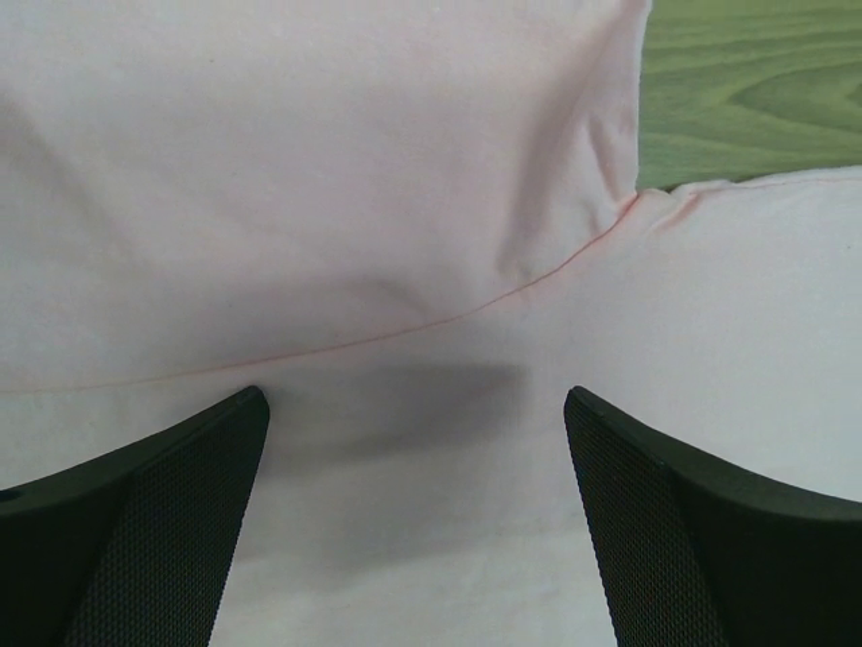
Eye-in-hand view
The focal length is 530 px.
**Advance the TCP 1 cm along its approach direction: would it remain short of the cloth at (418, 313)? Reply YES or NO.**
YES

